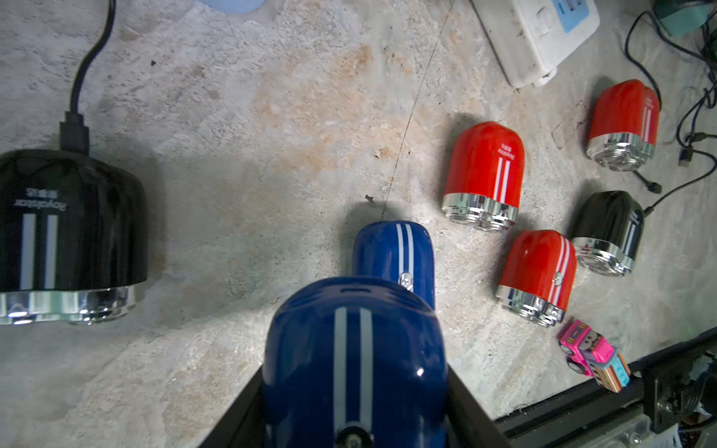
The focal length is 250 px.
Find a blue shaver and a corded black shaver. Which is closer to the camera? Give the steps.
Blue shaver: at (355, 333), depth ≈ 6.8 cm
Corded black shaver: at (70, 217), depth ≈ 10.2 cm
Comparison: 6.8 < 10.2
Closer: blue shaver
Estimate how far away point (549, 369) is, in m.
0.237
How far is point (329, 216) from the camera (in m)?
0.169
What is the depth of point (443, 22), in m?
0.192
